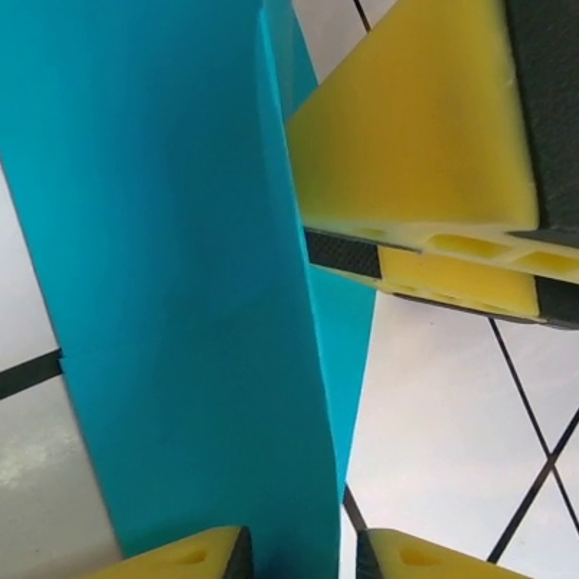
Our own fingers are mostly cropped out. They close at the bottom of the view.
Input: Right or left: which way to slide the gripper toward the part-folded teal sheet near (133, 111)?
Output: left
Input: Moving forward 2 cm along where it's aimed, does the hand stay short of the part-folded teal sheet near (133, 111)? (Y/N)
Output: Y.
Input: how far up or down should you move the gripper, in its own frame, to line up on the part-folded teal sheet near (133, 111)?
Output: 6.5 cm up.
